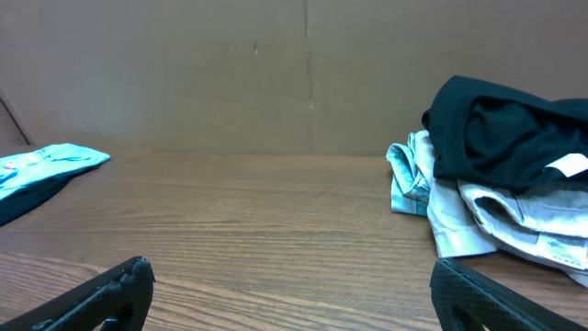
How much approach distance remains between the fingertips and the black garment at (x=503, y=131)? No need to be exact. roughly 25 cm
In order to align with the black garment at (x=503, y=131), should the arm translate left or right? right
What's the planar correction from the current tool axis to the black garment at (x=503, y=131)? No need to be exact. right: 24 cm; down: 3 cm
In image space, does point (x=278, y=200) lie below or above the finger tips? above
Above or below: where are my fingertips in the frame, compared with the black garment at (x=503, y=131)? below
